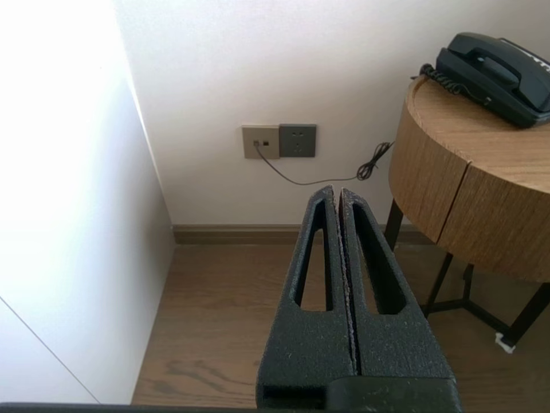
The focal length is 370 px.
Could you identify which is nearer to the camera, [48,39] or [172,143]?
[48,39]

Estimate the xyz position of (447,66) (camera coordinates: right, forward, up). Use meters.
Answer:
(0.294, 0.613, 0.239)

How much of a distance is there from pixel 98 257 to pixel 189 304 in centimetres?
36.4

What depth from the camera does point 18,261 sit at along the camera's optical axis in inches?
20.43

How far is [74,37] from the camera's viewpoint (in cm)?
63.3

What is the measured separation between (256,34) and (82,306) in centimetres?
60.4

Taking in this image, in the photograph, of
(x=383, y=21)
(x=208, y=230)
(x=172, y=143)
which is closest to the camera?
(x=383, y=21)

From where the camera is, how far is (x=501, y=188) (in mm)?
443

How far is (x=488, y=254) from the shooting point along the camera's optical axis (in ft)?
1.660

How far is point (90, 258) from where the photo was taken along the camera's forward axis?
690 millimetres

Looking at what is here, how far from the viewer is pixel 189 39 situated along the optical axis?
77.6 cm

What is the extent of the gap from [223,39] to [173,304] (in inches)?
26.66

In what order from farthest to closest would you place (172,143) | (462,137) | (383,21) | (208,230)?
(208,230) → (172,143) → (383,21) → (462,137)

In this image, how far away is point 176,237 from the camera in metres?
1.169

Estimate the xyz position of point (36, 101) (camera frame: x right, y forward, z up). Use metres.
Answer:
(-0.332, 0.549, 0.146)

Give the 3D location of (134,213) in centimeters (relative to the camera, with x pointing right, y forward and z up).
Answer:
(-31.8, 87.6, -1.7)

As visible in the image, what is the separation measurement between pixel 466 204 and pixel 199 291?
771mm

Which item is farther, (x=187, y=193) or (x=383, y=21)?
(x=187, y=193)

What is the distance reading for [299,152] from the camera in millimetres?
947

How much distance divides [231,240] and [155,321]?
311 millimetres

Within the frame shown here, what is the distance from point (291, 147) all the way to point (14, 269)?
2.022ft

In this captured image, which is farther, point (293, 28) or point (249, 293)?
point (249, 293)

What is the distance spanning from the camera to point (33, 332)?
0.549 meters
